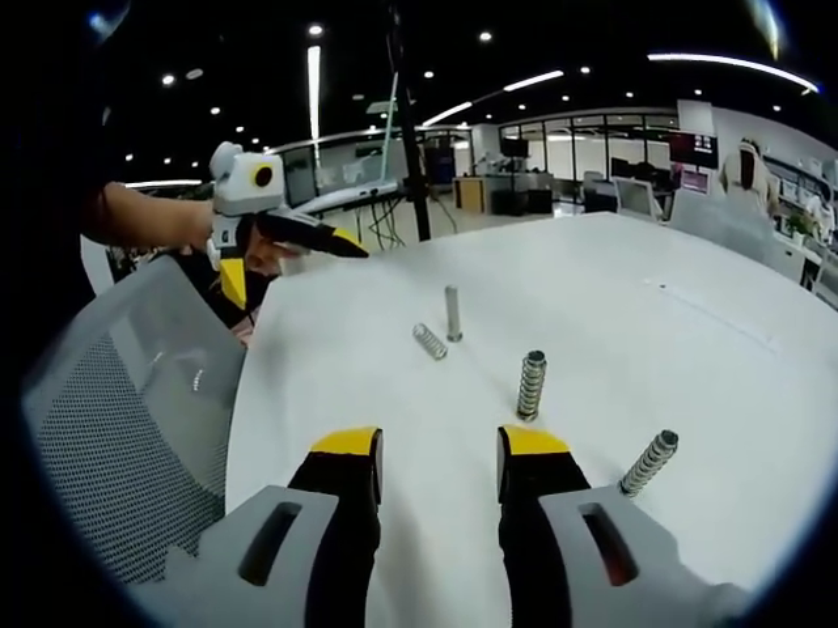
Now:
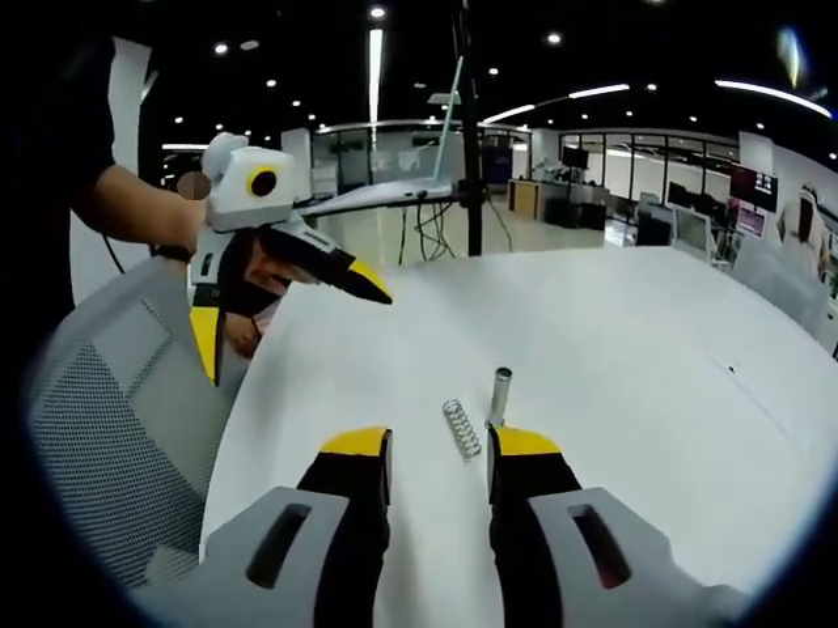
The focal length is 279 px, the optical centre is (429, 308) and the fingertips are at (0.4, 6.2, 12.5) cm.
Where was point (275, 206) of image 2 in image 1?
[272, 195]
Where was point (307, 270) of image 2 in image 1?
[297, 243]
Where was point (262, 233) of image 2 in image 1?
[259, 219]
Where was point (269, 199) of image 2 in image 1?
[267, 189]
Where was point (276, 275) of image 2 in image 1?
[269, 256]
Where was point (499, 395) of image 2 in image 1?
[451, 311]
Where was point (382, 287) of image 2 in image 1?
[362, 246]
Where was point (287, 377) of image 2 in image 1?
[284, 365]
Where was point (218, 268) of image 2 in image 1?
[234, 239]
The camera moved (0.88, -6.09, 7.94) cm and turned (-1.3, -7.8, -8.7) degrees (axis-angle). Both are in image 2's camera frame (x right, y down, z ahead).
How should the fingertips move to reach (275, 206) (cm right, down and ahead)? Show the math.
In image 1: (272, 195)
Lens distortion: too large to triangulate
Depth ≈ 19.2 cm
Right of the camera ≈ -12.6 cm
Down from the camera ≈ -8.4 cm
From the fingertips = (right, down, depth) - fingertips = (-12.6, -8.4, 19.2) - (0.4, 6.2, 12.5) = (-13.0, -14.6, 6.7) cm
Between the fingers? no
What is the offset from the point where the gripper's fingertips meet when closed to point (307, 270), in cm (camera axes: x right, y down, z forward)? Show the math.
In image 1: (297, 243)
Lens distortion: too large to triangulate
Depth ≈ 22.5 cm
Right of the camera ≈ -10.7 cm
Down from the camera ≈ -3.4 cm
From the fingertips = (right, down, depth) - fingertips = (-10.7, -3.4, 22.5) - (0.4, 6.2, 12.5) = (-11.1, -9.6, 10.0) cm
Between the fingers? no
